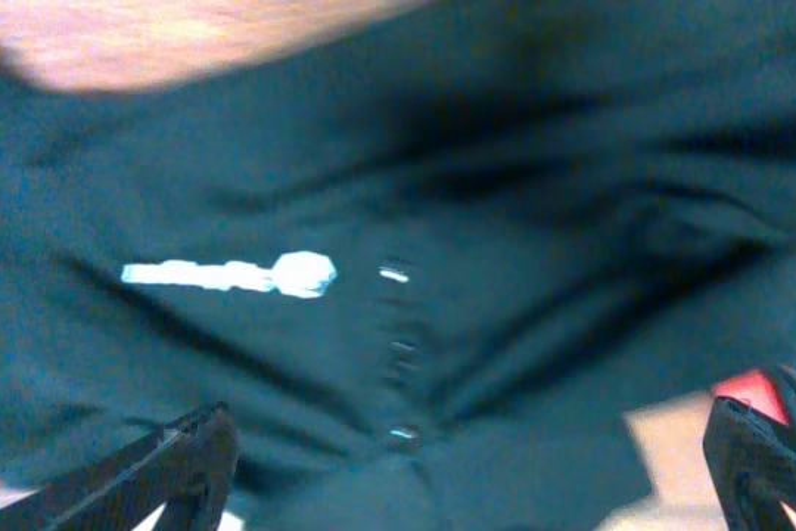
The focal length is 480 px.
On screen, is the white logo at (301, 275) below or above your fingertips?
above
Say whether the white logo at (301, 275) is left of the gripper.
yes
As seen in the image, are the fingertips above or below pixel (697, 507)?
above
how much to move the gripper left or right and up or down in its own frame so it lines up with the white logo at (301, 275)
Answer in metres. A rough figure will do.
0.09 metres left, 0.04 metres down
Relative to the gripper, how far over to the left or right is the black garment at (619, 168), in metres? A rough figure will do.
0.08 metres right
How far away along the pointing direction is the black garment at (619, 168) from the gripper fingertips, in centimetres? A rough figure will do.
18 centimetres
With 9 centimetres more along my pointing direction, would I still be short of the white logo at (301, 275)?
yes
